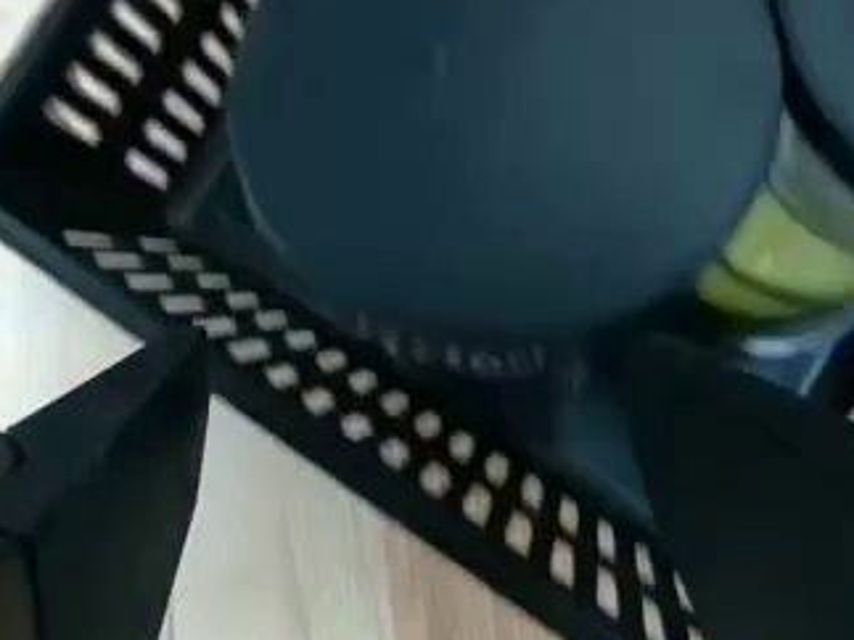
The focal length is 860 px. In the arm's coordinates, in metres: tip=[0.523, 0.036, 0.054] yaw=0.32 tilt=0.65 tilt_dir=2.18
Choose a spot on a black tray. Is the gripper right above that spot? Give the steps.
Black tray: pixel (85, 173)
Going straight down, the gripper lands at: (421, 365)
Gap right in the image ~ -0.062 m
Gap up in the image ~ 0.038 m
Image right, in the arm's axes = (cos(yaw), sin(yaw)) = (cos(0.32), sin(0.32)) = (0.949, 0.315)
Image up, in the arm's axes = (-sin(yaw), cos(yaw)) = (-0.315, 0.949)
Move = gap right * image right + gap up * image up = -0.062 * (0.949, 0.315) + 0.038 * (-0.315, 0.949) = (-0.071, 0.017) m
New position = tip + move = (0.523, 0.036) + (-0.071, 0.017) = (0.452, 0.053) m
Distance to move = sqrt((-0.071)**2 + 0.017**2) = 0.073 m
Lined up (within 0.02 m)? 0.073 >= 0.02, so no
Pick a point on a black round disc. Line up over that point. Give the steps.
Black round disc: pixel (508, 91)
Going straight down, the gripper lands at: (421, 365)
Gap right in the image ~ 0.012 m
Gap up in the image ~ 0.018 m
Image right, in the arm's axes = (cos(yaw), sin(yaw)) = (cos(0.32), sin(0.32)) = (0.949, 0.315)
Image up, in the arm's axes = (-sin(yaw), cos(yaw)) = (-0.315, 0.949)
Move = gap right * image right + gap up * image up = 0.012 * (0.949, 0.315) + 0.018 * (-0.315, 0.949) = (0.006, 0.021) m
New position = tip + move = (0.523, 0.036) + (0.006, 0.021) = (0.529, 0.057) m
Distance to move = sqrt(0.006**2 + 0.021**2) = 0.022 m
Lined up before moving (within 0.02 m)? 0.022 >= 0.02, so no
